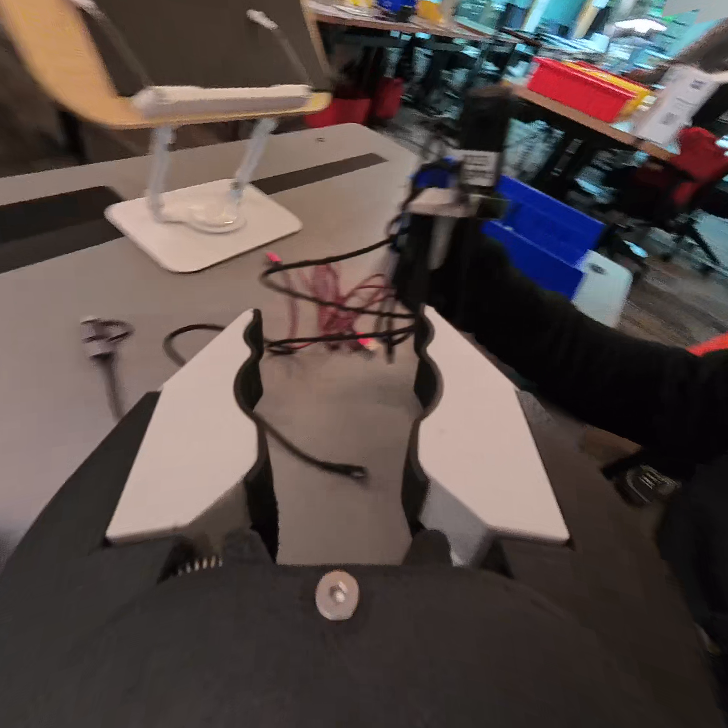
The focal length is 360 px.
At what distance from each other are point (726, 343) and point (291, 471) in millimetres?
1907

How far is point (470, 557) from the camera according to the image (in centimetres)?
6.9

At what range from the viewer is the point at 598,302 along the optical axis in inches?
26.12

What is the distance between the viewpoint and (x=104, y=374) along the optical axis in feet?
1.019

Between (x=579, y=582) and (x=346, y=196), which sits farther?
(x=346, y=196)

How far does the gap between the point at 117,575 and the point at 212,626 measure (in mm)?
20

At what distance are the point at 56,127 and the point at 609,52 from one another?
3868 millimetres

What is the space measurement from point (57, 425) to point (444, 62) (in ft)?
15.421

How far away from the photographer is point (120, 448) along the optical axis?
0.073 meters

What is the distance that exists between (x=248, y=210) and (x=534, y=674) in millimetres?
592

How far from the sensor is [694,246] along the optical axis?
3.373m

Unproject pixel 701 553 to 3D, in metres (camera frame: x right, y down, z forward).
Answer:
(0.240, 0.135, 0.285)

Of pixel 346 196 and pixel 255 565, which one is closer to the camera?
pixel 255 565

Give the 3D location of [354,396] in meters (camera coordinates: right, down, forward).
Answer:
(-0.013, 0.032, 0.381)

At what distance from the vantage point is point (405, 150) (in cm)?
89.3

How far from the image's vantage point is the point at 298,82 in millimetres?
420

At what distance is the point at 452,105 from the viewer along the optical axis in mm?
4100

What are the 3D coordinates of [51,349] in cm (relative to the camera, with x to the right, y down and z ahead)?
(-29.1, -1.5, 30.9)

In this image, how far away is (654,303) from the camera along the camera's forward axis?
7.945 ft

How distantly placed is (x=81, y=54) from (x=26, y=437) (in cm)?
31.4
